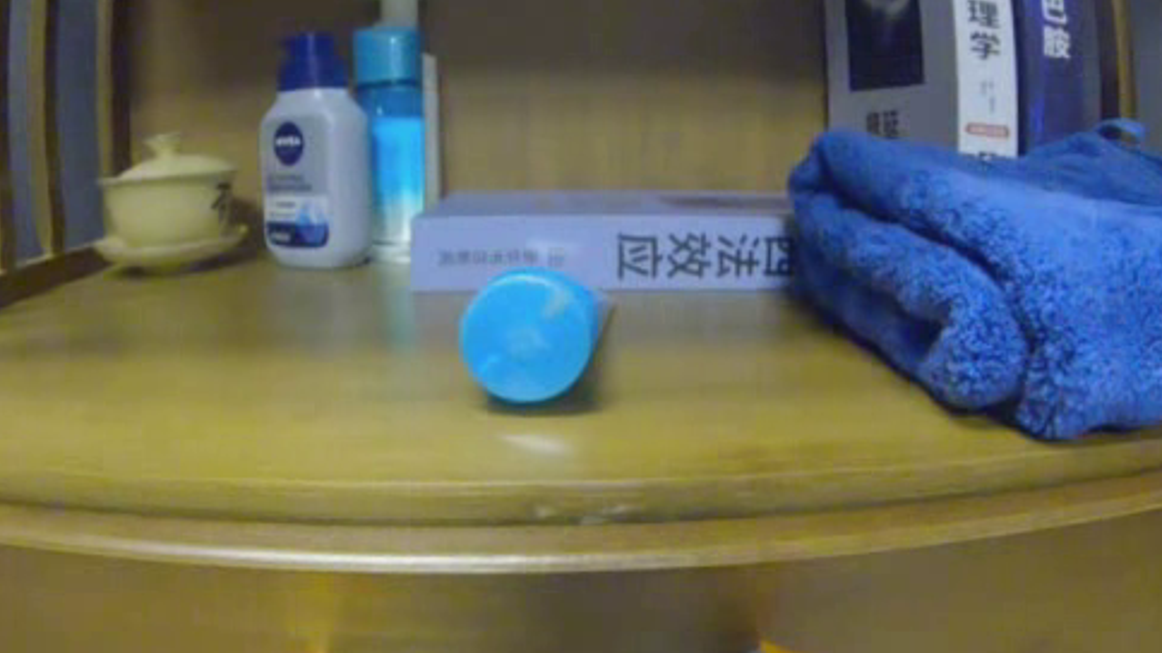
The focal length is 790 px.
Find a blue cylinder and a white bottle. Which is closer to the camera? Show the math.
Blue cylinder: pixel (529, 334), depth ≈ 18.0 cm
White bottle: pixel (315, 162), depth ≈ 37.0 cm
Compare the depths: 18.0 < 37.0
Closer to the camera: blue cylinder
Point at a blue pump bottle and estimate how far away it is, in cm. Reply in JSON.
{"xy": [392, 102], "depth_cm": 38.5}
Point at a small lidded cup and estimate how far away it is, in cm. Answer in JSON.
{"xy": [169, 202], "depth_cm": 37.4}
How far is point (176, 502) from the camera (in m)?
0.147
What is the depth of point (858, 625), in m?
0.141
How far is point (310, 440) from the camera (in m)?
0.172
